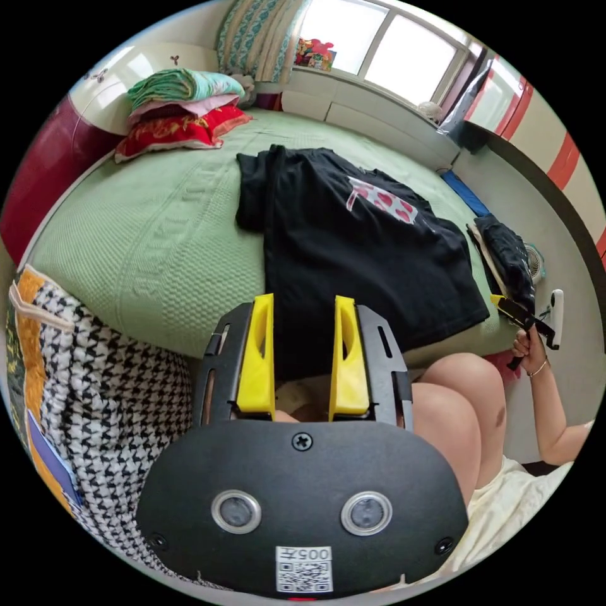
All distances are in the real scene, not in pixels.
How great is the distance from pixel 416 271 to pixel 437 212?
0.556 metres

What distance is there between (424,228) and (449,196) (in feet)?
3.976

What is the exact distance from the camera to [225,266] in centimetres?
26.7

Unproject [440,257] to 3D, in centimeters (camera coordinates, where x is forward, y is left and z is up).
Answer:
(41.1, -38.9, 14.4)

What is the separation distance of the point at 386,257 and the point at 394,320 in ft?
0.471

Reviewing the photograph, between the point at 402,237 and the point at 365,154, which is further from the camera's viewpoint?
the point at 365,154

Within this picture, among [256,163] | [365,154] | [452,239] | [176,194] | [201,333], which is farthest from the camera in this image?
[365,154]

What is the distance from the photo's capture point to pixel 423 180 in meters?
0.903

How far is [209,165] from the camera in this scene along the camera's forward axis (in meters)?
0.372

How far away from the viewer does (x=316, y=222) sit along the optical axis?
1.058 ft

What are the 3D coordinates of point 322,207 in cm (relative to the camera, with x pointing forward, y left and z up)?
(31.8, -3.4, 19.6)

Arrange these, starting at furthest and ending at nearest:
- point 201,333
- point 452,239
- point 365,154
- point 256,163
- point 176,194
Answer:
1. point 365,154
2. point 452,239
3. point 256,163
4. point 176,194
5. point 201,333

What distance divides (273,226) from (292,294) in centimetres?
12.7

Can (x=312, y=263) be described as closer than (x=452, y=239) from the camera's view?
Yes

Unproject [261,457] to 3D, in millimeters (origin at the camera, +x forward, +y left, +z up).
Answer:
(43, 14, -47)

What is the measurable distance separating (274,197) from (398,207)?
13.13 inches

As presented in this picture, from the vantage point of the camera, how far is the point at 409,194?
0.568 metres

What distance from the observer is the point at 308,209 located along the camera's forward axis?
31.5cm

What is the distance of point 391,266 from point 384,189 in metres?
0.366

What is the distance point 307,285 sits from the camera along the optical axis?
28.5 centimetres

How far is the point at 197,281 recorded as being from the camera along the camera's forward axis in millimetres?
244

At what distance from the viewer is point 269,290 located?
10.62 inches

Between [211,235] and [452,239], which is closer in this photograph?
[211,235]
